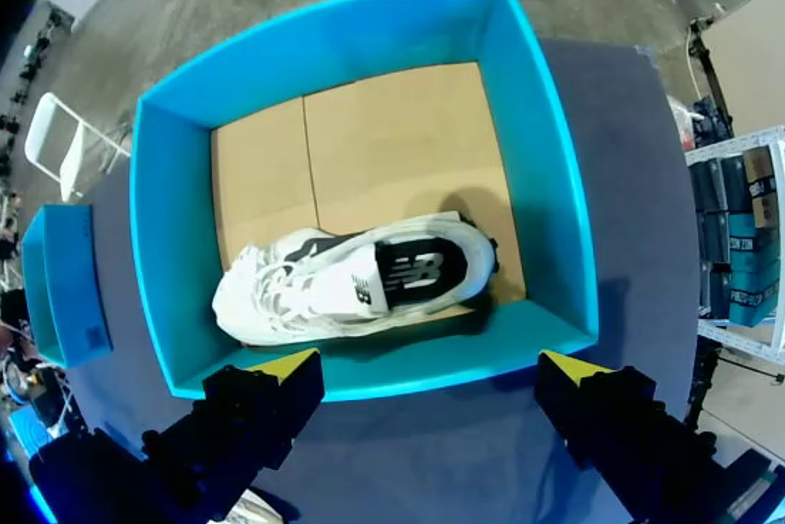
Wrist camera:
To pick up the shoe at x=312, y=286, how wide is it across? Answer: It measures about 8.0 cm.
Which one is farther, camera-wise: the shoe at x=312, y=286 or the black insole? Answer: The black insole, I'd say.
how far the black insole at x=418, y=269 from the white tongue at x=346, y=291 Answer: They're about 7.5 cm apart.
